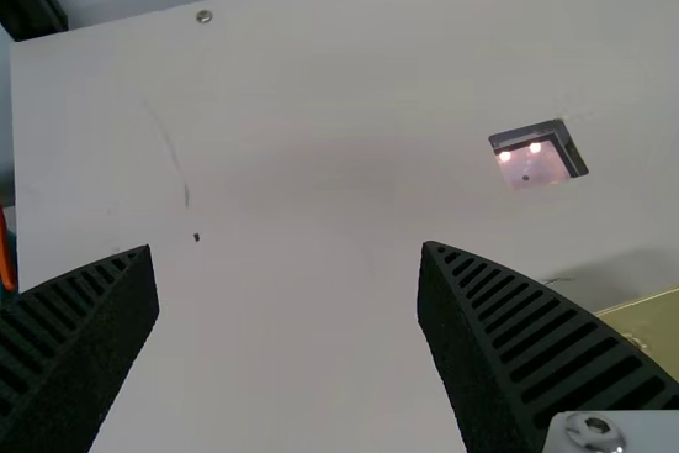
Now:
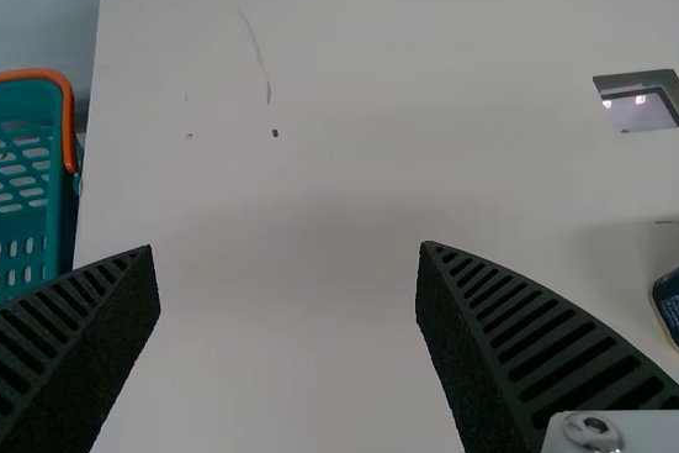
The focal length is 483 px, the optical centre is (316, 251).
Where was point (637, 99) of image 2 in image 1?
[533, 148]
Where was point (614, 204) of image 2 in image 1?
[513, 265]
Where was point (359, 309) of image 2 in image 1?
[289, 402]
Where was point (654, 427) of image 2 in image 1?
on the gripper
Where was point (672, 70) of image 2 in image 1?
[561, 121]
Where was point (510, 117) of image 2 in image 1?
[415, 188]
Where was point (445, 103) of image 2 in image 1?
[353, 181]
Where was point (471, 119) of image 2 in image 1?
[378, 194]
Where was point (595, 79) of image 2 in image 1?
[491, 138]
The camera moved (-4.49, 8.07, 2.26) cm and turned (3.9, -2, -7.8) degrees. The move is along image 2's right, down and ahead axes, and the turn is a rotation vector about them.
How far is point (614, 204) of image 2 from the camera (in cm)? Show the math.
Same point in image 1: (513, 265)
Lens distortion: small
Without the rotation = (513, 265) rotated by (-3.9, 2, 7.8) degrees = (528, 327)
Parallax in y = 327 - 204 = 123 px
Pixels from centre = 327 - 251 = 76 px
Depth = (focal length * move down - pixels from centre * move ahead) / parallax = (483 * 8.07 - 76 * 2.26) / 123 = (3897.81 - 171.76) / 123 = 3726.05 / 123 = 30.3 cm
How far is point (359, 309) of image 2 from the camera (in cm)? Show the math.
Same point in image 1: (289, 402)
Lens distortion: small
Without the rotation = (289, 402) rotated by (-3.9, 2, 7.8) degrees = (282, 434)
Parallax in y = 434 - 309 = 125 px
Pixels from centre = 434 - 251 = 183 px
Depth = (focal length * move down - pixels from centre * move ahead) / parallax = (483 * 8.07 - 183 * 2.26) / 125 = (3897.81 - 413.58) / 125 = 3484.23 / 125 = 27.9 cm
